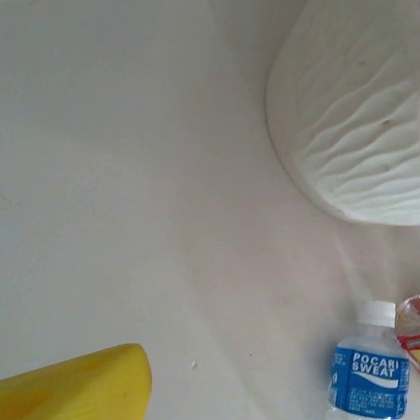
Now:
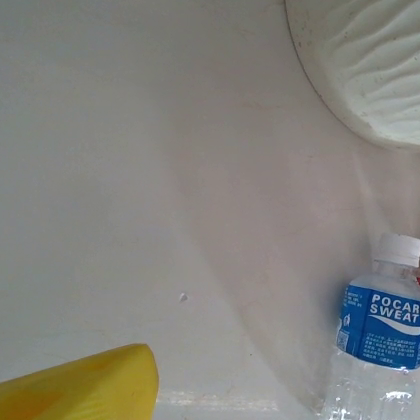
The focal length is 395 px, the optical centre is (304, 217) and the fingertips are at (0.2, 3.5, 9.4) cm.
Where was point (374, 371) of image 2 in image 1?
out of view
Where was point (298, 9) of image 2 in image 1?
[276, 129]
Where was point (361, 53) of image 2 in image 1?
[323, 161]
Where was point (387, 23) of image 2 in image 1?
[335, 143]
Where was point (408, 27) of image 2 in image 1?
[349, 147]
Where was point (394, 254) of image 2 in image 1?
[372, 317]
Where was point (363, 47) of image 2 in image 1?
[323, 158]
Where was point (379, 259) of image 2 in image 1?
[360, 322]
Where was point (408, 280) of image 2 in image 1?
[388, 339]
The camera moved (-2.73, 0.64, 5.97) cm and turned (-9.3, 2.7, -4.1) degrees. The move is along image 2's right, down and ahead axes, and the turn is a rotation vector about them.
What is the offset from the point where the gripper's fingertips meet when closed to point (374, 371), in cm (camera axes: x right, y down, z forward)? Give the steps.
Match in image 1: out of view, so can't triangulate
Depth by eye ~ 25.7 cm
Right of the camera = (x - centre x) * depth / focal length = (374 - 304) * 25.7 / 395 = 4.6 cm
Down from the camera = (y - centre y) * depth / focal length = (371 - 217) * 25.7 / 395 = 10.0 cm
Offset = (right, down, depth) - fingertips = (4.6, 10.0, 25.7) - (0.2, 3.5, 9.4) = (4.4, 6.5, 16.3) cm
Is that point where the fingertips would close? no
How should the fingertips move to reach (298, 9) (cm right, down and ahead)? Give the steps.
Match in image 1: (276, 129)
Lens distortion: small
Corrected for the turn = (276, 129) rotated by (9.3, -2.7, 4.1) degrees = (264, 55)
Disparity in y = 55 - 9 = 46 px
Pixels from centre = 55 - 217 = -162 px
Depth = (focal length * move down - pixels from centre * move ahead) / disparity = (395 * 0.64 - (-162) * 5.97) / 46 = (252.8 - (-967.14)) / 46 = 1219.94 / 46 = 26.5 cm
Right of the camera = (x - centre x) * depth / focal length = (298 - 304) * 26.5 / 395 = -0.4 cm
Down from the camera = (y - centre y) * depth / focal length = (9 - 217) * 26.5 / 395 = -14.0 cm
Offset = (right, down, depth) - fingertips = (-0.4, -14.0, 26.5) - (0.2, 3.5, 9.4) = (-0.6, -17.5, 17.1) cm
Is that point where the fingertips would close? no
